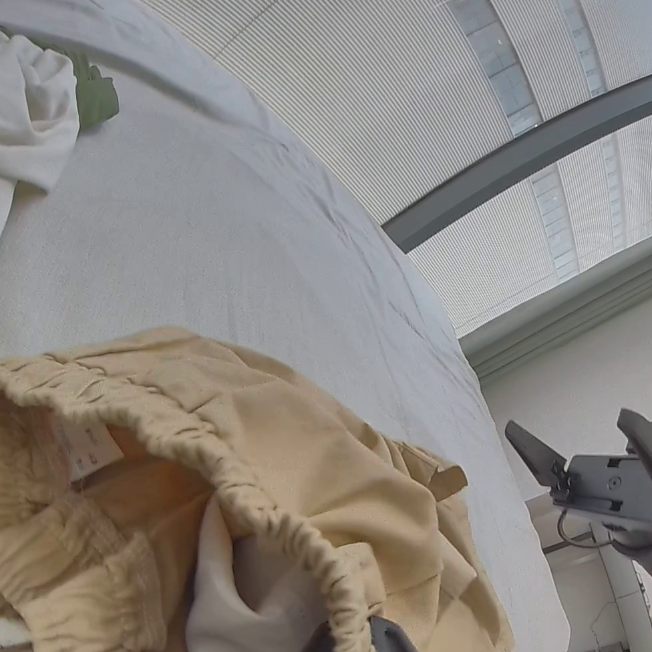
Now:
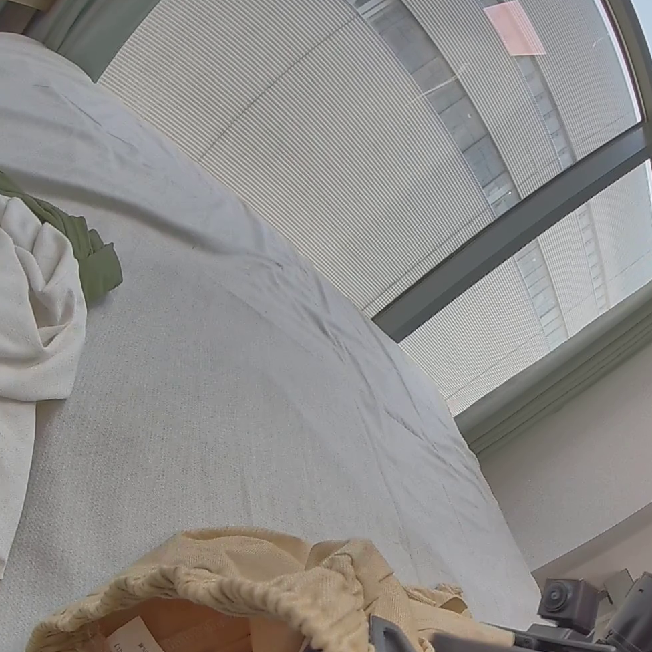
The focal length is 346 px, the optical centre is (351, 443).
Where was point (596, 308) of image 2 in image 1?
[611, 245]
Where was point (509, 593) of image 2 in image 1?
[501, 504]
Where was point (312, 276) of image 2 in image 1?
[318, 171]
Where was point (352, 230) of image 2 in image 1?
[363, 131]
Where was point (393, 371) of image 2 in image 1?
[398, 272]
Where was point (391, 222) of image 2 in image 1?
[405, 127]
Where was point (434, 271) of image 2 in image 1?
[447, 183]
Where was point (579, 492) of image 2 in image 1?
[574, 429]
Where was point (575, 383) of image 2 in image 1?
[581, 320]
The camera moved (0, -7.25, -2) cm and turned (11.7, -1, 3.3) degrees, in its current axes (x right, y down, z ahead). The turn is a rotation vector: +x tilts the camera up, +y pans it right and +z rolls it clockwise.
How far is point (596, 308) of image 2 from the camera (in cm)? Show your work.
In image 1: (611, 245)
Lens distortion: too large to triangulate
Estimated depth ≈ 157.6 cm
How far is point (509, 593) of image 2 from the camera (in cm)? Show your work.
In image 1: (501, 504)
Lens distortion: too large to triangulate
Estimated depth ≈ 65.7 cm
